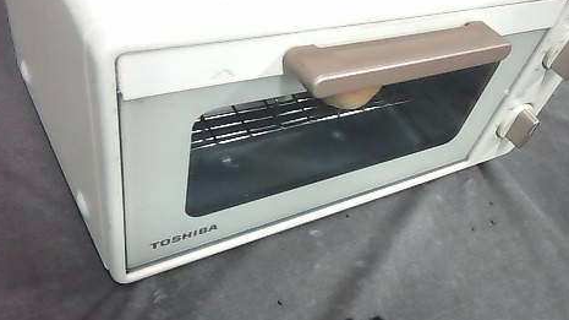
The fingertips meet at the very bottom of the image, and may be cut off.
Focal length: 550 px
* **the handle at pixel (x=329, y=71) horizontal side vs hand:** Left.
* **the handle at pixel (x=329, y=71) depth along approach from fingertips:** 5.7 inches.
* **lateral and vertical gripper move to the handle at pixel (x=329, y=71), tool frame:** 0.6 inches left and 1.5 inches up.
